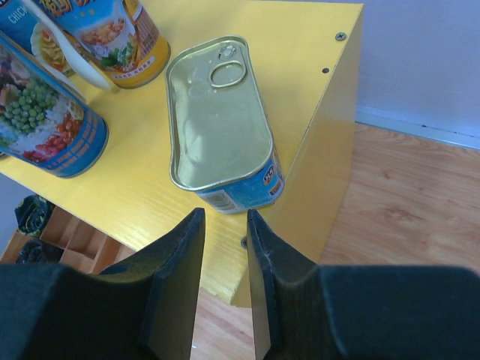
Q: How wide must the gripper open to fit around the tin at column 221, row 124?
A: I'd put it at 53 mm.
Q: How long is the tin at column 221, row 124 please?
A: Roughly 108 mm.
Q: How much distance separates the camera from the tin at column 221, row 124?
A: 155 mm from the camera.
